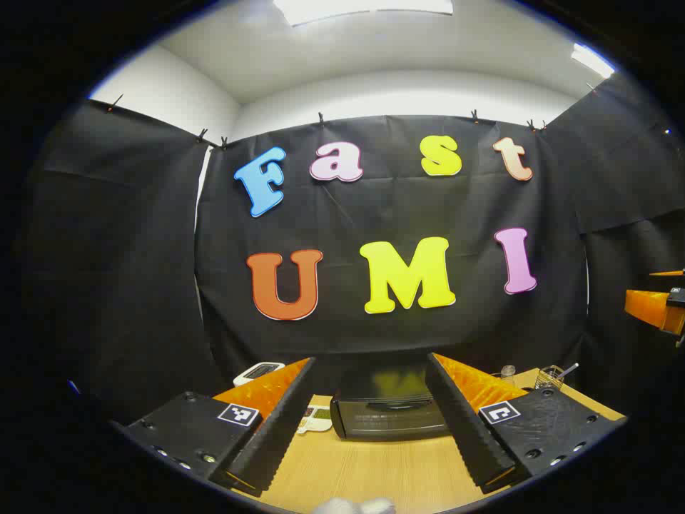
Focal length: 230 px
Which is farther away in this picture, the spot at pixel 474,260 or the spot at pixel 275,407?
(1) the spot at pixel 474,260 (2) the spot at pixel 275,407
1
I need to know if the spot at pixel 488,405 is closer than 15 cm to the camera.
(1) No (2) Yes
2
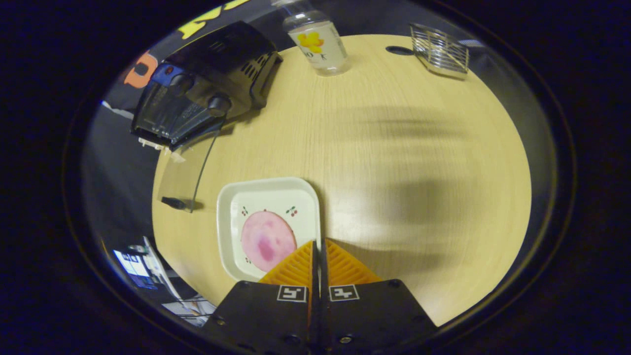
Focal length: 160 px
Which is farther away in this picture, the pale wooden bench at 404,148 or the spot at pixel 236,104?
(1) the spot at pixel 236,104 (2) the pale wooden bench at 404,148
1
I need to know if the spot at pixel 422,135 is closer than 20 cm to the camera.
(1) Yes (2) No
1
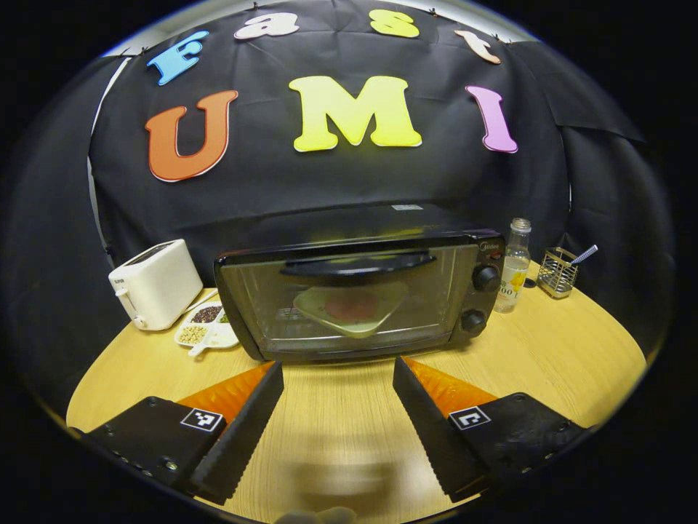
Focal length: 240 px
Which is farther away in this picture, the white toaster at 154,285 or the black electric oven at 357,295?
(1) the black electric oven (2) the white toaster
2
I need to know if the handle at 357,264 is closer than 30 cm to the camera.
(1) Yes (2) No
1
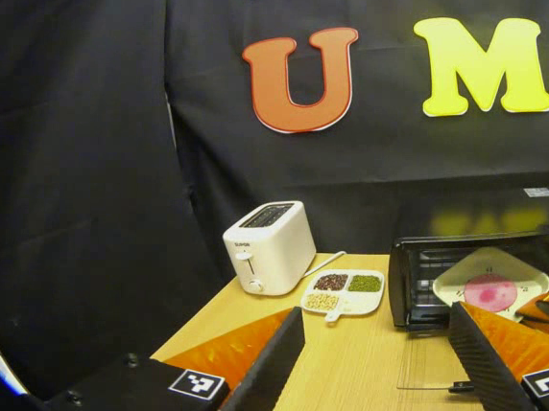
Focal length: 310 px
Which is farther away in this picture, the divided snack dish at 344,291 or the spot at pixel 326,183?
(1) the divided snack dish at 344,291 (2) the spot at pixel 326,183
2
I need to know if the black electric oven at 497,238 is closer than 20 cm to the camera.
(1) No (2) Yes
1
